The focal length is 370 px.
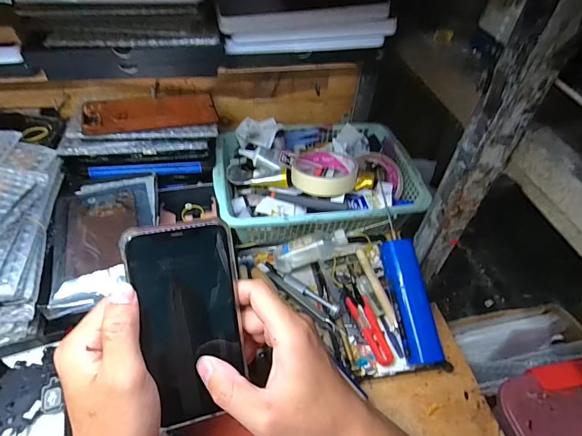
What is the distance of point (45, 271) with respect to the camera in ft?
1.129

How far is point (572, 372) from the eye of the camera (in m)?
0.423

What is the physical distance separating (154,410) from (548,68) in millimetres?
347

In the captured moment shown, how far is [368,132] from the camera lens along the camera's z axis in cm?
57.5

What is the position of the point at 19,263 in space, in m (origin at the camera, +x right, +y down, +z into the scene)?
(-0.245, 0.041, 0.321)

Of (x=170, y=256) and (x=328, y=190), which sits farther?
(x=328, y=190)

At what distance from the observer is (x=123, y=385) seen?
0.215 m

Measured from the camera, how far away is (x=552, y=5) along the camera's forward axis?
22.6 centimetres

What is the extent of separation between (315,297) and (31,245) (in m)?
0.297

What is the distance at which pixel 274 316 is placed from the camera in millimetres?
266

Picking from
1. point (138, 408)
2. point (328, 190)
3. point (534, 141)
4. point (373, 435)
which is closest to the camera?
point (138, 408)

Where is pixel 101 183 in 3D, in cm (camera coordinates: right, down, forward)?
(-23.6, -4.3, 44.6)

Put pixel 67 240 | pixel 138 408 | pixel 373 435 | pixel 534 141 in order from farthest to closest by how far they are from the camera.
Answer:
pixel 67 240
pixel 534 141
pixel 373 435
pixel 138 408

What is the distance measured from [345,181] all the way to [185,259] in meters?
0.249

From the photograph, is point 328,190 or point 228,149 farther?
point 228,149

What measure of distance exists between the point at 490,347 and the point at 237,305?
0.367m

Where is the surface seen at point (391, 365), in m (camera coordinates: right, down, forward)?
(0.106, 0.156, 0.391)

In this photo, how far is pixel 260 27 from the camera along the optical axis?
37.2 centimetres

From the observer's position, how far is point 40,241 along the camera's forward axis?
0.353 m

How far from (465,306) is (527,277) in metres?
0.126

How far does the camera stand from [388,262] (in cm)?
41.6

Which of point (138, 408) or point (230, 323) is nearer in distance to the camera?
point (138, 408)
